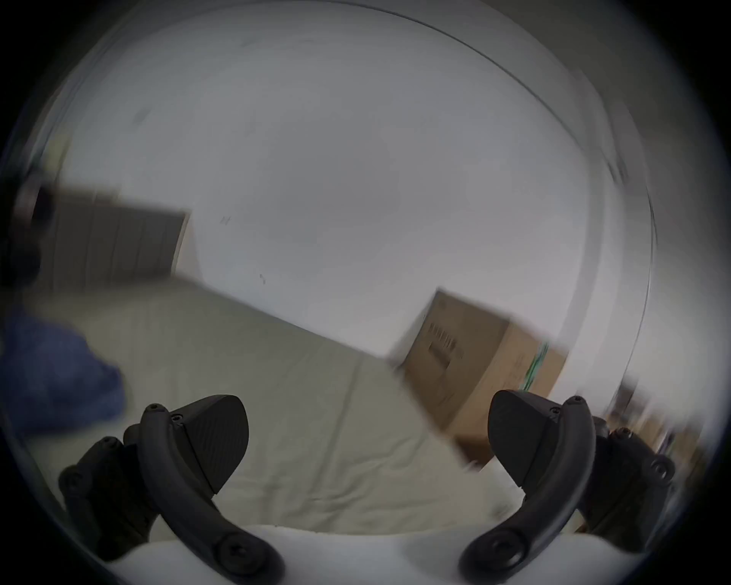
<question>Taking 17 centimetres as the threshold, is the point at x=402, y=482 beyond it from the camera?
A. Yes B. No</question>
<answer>A</answer>
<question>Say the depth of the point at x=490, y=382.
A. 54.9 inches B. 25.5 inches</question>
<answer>B</answer>
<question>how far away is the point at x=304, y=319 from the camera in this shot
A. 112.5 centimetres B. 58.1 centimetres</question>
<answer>A</answer>
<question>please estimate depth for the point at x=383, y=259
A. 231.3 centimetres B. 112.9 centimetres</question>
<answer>B</answer>
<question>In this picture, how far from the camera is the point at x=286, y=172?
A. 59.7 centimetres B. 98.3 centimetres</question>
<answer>B</answer>
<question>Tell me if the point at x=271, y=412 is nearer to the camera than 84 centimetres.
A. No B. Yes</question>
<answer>B</answer>
